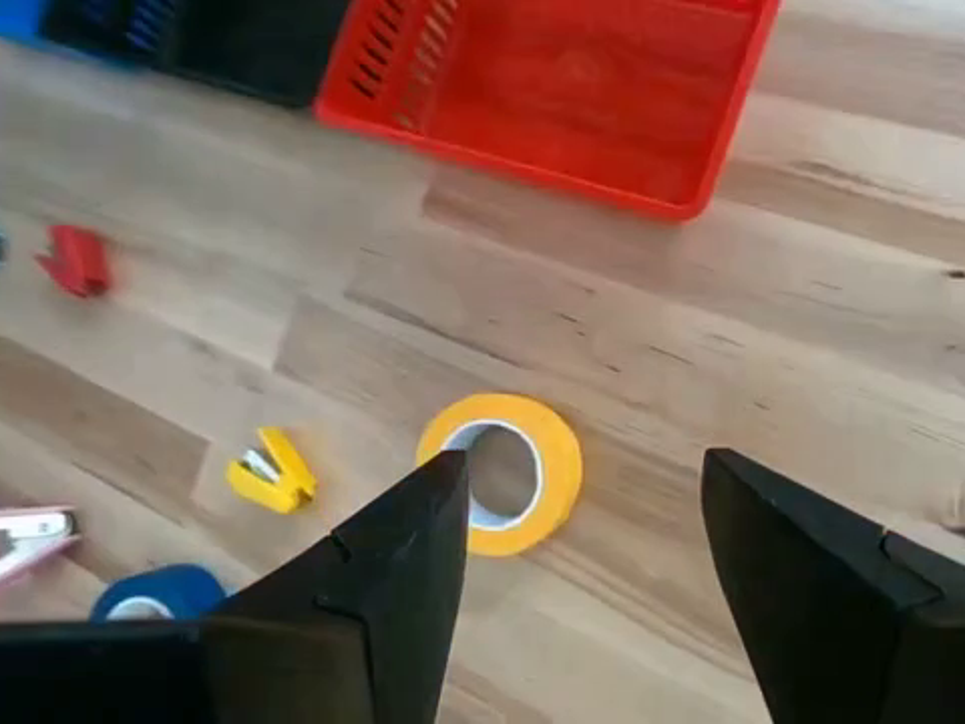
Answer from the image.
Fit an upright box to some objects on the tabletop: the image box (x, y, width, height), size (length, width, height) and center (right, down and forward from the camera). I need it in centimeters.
1. yellow stapler: [227, 426, 89, 87], [3.8, 3.0, 1.7], [-9.1, 5.1, 29.8] cm

